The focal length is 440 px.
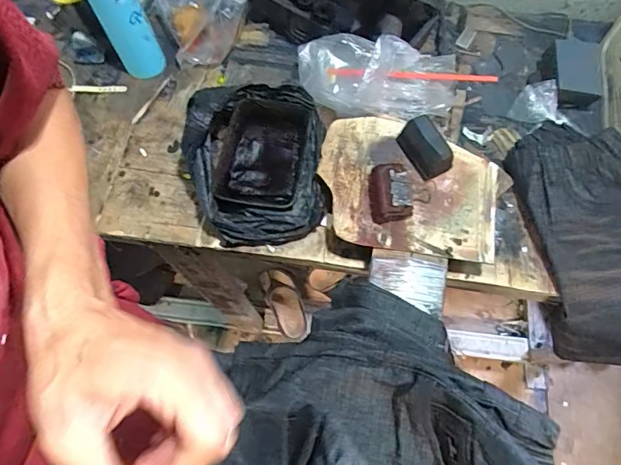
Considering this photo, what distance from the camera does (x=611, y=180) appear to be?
59.0 centimetres

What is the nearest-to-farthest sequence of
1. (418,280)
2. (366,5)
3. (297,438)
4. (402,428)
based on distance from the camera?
(297,438)
(402,428)
(418,280)
(366,5)

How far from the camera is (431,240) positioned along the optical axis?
22.48 inches

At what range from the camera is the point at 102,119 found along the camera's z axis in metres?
0.702

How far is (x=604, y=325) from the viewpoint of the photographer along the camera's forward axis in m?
0.589

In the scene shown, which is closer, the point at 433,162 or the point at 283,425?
the point at 283,425

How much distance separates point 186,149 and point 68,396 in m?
0.388

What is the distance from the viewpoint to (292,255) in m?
0.633

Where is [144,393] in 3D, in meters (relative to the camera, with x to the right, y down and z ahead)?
(-0.091, 0.089, 0.266)

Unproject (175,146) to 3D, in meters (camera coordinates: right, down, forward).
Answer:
(-0.205, -0.134, 0.696)

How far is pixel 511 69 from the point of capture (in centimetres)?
74.2

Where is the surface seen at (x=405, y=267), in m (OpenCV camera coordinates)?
(0.122, 0.044, 0.562)

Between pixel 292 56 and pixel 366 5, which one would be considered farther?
pixel 292 56

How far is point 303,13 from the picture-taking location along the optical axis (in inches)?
27.29

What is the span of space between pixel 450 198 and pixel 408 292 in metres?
0.142

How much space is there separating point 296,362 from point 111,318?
25.2 centimetres

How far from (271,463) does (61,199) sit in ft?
0.892

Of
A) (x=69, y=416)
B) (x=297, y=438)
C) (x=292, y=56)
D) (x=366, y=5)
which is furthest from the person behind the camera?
(x=292, y=56)

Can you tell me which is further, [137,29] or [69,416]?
[137,29]

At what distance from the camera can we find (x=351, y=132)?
62.2cm

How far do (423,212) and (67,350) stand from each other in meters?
0.431

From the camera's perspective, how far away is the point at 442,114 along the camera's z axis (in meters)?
0.621

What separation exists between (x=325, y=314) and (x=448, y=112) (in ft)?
1.106
